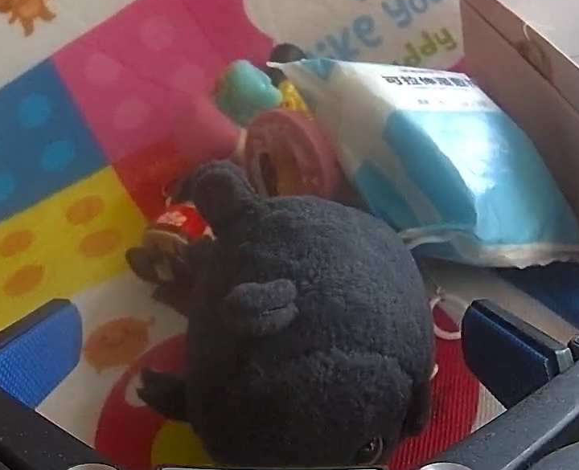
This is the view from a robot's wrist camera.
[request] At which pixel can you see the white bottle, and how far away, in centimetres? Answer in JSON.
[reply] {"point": null, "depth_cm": null}
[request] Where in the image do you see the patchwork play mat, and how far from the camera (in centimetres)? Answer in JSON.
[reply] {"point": [72, 119], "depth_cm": 36.4}
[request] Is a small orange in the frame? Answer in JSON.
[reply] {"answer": false}
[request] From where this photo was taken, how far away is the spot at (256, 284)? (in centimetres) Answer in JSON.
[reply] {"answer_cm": 14.2}
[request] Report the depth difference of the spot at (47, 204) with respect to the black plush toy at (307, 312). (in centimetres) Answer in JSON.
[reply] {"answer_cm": 19.1}
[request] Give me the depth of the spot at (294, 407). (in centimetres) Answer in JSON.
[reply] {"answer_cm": 13.4}
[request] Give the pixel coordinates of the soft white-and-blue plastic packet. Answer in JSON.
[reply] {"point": [436, 159]}
